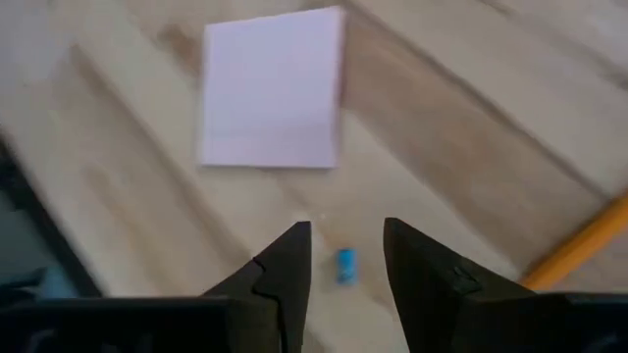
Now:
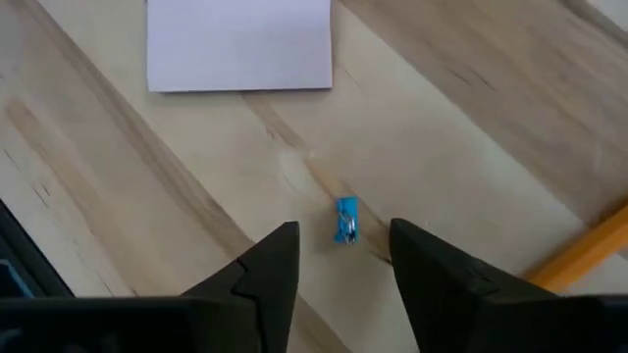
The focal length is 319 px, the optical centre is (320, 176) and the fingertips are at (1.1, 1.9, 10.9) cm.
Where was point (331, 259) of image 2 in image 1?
[333, 297]
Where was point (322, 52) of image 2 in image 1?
[327, 142]
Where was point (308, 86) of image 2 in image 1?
[316, 165]
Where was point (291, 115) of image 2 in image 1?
[305, 186]
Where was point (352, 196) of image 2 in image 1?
[350, 249]
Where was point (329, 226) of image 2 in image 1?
[332, 272]
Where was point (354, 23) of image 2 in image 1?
[354, 122]
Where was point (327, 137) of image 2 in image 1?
[331, 204]
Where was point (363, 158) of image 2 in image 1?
[358, 220]
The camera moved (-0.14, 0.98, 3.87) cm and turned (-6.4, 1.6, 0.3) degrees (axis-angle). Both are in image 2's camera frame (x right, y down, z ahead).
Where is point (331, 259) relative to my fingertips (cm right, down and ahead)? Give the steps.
In image 1: (333, 297)
Lens distortion: small
Without the rotation = (333, 297) rotated by (6.4, -1.6, -0.3) degrees = (324, 258)
Parallax in x = 324 - 331 = -7 px, too small to triangulate
Depth by eye ≈ 11.5 cm
Right of the camera = (x - centre x) * depth / focal length = (331 - 320) * 11.5 / 319 = 0.4 cm
Down from the camera = (y - centre y) * depth / focal length = (259 - 176) * 11.5 / 319 = 3.0 cm
Offset = (right, down, depth) - fingertips = (0.4, 3.0, 11.5) - (1.1, 1.9, 10.9) = (-0.7, 1.1, 0.6) cm
Between the fingers? maybe
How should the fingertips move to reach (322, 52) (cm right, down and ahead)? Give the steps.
In image 1: (327, 142)
Lens distortion: small
Without the rotation = (327, 142) rotated by (6.4, -1.6, -0.3) degrees = (318, 105)
Parallax in y = 105 - 52 = 53 px
Pixels from centre = 105 - 176 = -71 px
Depth = (focal length * move down - pixels from centre * move ahead) / parallax = (319 * 0.98 - (-71) * 3.87) / 53 = (312.62 - (-274.77)) / 53 = 587.39 / 53 = 11.1 cm
Right of the camera = (x - centre x) * depth / focal length = (322 - 320) * 11.1 / 319 = 0.1 cm
Down from the camera = (y - centre y) * depth / focal length = (52 - 176) * 11.1 / 319 = -4.3 cm
Offset = (right, down, depth) - fingertips = (0.1, -4.3, 11.1) - (1.1, 1.9, 10.9) = (-1.0, -6.2, 0.2) cm
Between the fingers? no
